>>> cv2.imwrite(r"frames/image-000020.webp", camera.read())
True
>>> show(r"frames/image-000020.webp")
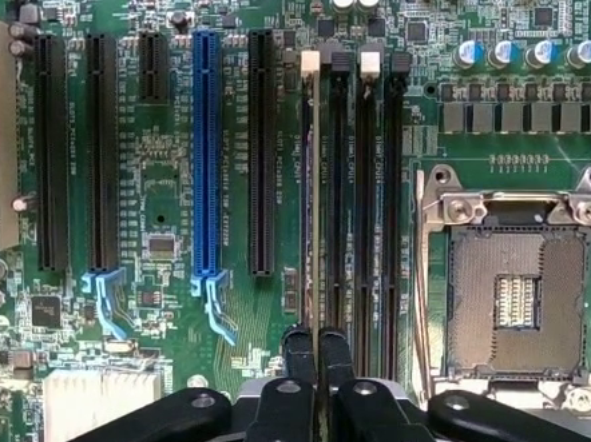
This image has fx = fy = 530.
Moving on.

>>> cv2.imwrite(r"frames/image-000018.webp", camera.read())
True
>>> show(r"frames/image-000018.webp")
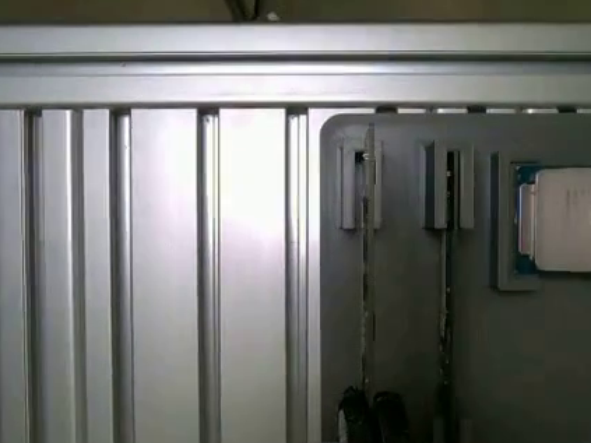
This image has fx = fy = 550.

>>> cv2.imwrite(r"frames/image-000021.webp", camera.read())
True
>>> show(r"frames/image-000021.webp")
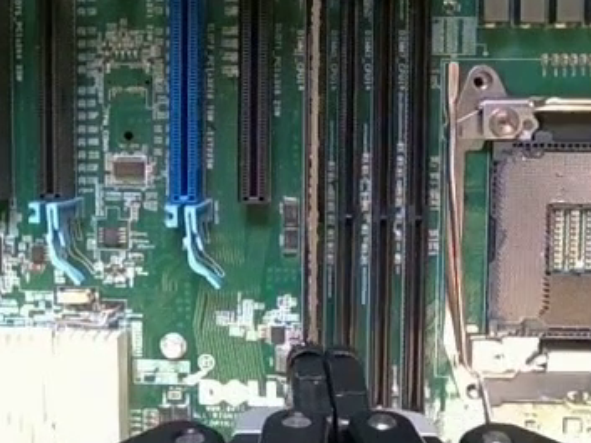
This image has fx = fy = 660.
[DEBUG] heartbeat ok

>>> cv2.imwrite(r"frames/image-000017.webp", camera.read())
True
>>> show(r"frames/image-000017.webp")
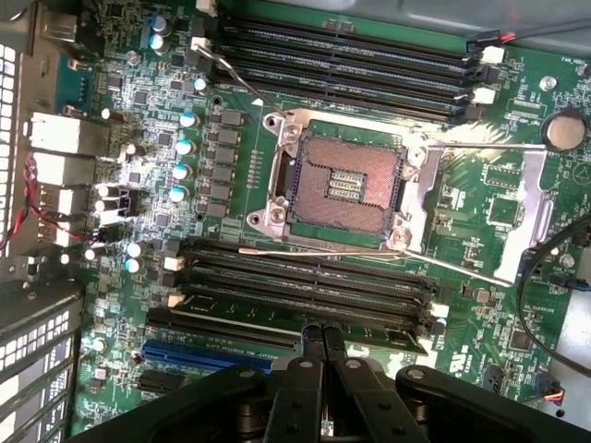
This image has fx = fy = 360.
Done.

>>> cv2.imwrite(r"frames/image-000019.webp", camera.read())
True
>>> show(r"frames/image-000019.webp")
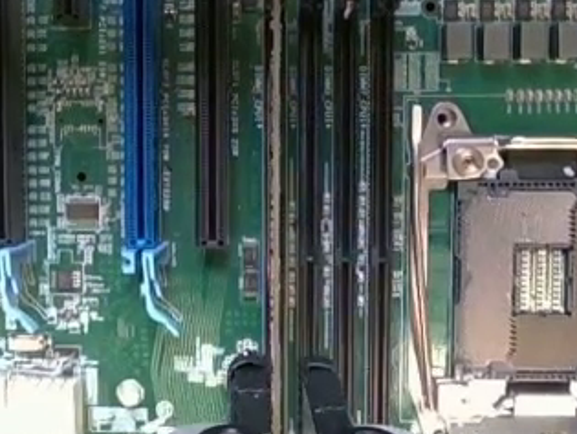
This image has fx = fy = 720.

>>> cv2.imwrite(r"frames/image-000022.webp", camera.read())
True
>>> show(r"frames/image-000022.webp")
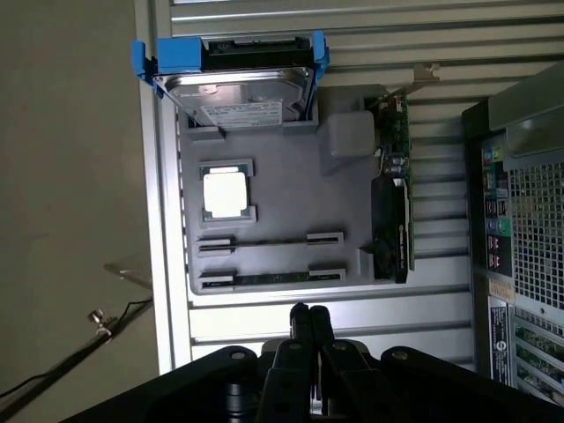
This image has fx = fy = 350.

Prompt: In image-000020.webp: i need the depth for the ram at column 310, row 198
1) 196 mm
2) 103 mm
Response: 1

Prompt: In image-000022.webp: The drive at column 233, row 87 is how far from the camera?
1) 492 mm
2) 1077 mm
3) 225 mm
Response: 3

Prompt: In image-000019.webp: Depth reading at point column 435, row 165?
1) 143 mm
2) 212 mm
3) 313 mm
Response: 2

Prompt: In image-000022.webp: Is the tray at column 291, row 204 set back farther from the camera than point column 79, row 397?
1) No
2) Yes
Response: 1

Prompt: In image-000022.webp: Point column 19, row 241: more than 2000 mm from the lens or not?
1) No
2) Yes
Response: 1

